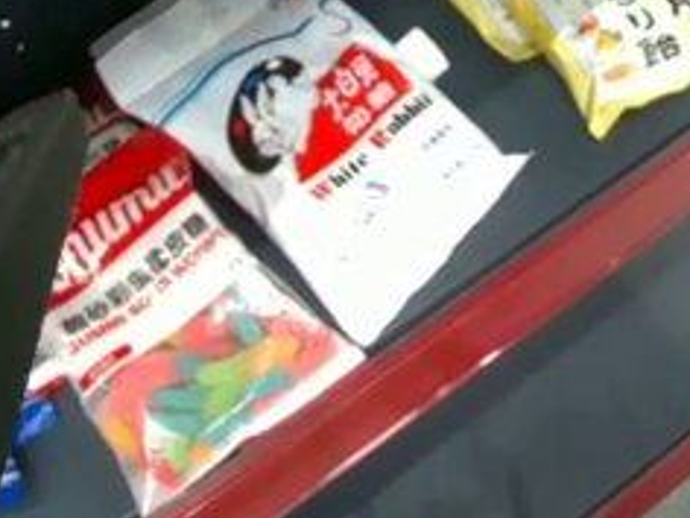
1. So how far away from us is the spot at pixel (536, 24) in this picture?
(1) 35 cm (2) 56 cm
2
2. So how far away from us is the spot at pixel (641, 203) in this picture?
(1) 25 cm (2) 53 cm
2
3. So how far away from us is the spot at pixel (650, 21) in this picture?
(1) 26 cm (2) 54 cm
2
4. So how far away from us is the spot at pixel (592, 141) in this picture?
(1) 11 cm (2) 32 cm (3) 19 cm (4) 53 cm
4
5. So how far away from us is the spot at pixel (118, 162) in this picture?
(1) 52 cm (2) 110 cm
1
